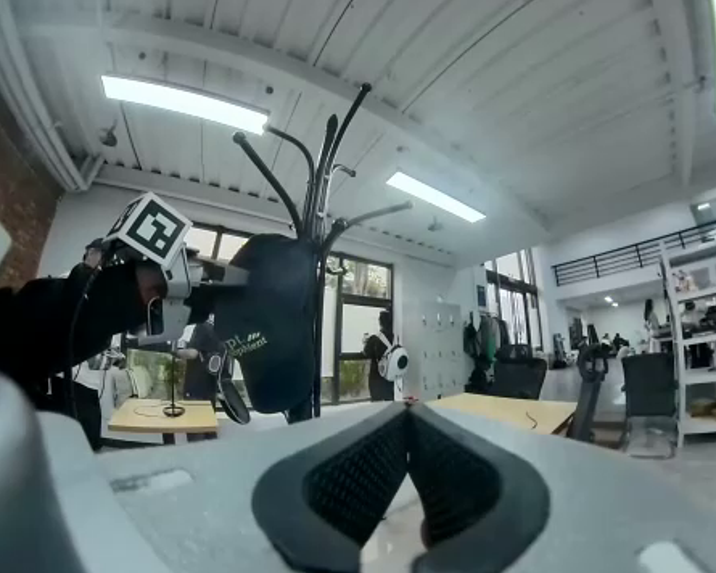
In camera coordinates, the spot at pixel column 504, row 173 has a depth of 80.5 inches.
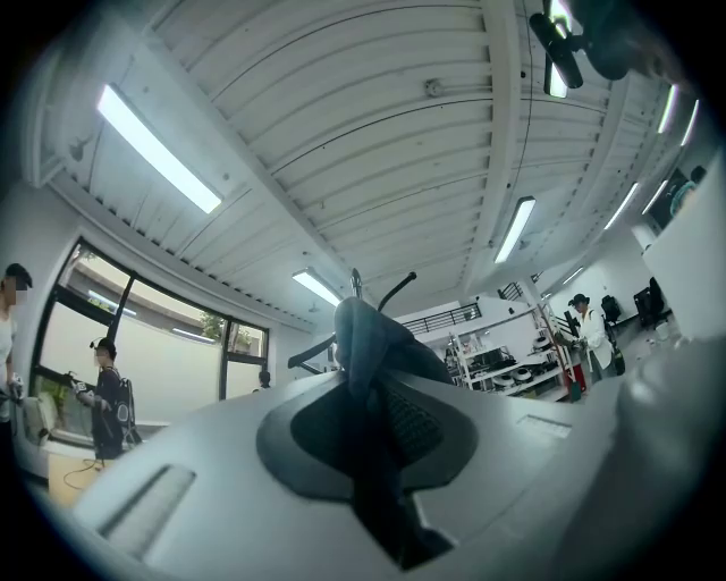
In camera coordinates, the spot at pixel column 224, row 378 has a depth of 86.0 inches.
